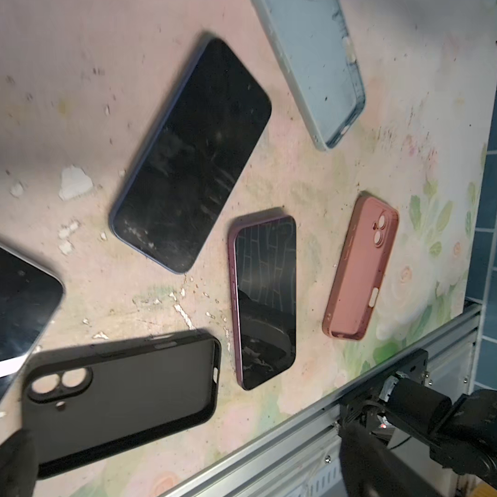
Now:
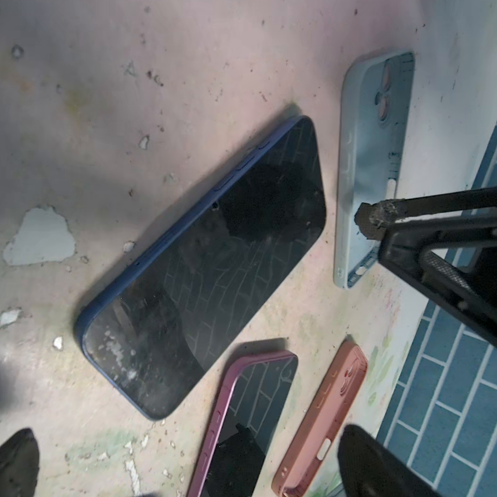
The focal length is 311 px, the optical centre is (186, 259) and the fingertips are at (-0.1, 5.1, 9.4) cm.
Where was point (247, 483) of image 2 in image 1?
[285, 322]
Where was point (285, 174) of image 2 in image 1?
[211, 85]
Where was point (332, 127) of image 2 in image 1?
[254, 26]
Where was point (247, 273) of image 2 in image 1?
[212, 164]
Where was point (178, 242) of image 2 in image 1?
[148, 158]
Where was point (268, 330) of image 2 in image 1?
[258, 203]
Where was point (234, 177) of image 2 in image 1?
[173, 104]
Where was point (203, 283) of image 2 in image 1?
[178, 179]
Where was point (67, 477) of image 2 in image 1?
[139, 313]
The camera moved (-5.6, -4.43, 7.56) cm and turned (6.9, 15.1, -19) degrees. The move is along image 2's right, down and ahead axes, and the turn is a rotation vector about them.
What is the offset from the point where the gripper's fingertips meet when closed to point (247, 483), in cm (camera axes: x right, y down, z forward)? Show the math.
Match in image 1: (285, 322)
Lens distortion: small, but non-square pixels can throw off triangulation
Depth ~ 22.3 cm
Right of the camera ~ 4.4 cm
Down from the camera ~ 14.9 cm
Offset = (right, down, depth) - fingertips = (4.4, 14.9, 22.3) - (-0.1, 5.1, 9.4) = (4.5, 9.8, 12.9) cm
Between the fingers? no
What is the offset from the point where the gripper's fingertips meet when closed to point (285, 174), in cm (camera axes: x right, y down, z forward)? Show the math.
Match in image 1: (211, 85)
Lens distortion: small
Without the rotation = (211, 85) rotated by (-6.9, -15.1, 19) degrees = (177, 135)
Shift in x = 177 - 285 = -108 px
Pixels from centre = 177 - 186 = -9 px
Depth = (focal length * move right - pixels from centre * move ahead) / shift = (311 * (-5.6) - (-9) * 7.56) / (-108) = (-1741.6 - (-68.04)) / (-108) = -1673.56 / (-108) = 15.5 cm
Right of the camera ~ 4.9 cm
Down from the camera ~ -4.0 cm
Offset = (right, down, depth) - fingertips = (4.9, -4.0, 15.5) - (-0.1, 5.1, 9.4) = (5.0, -9.1, 6.1) cm
Between the fingers? no
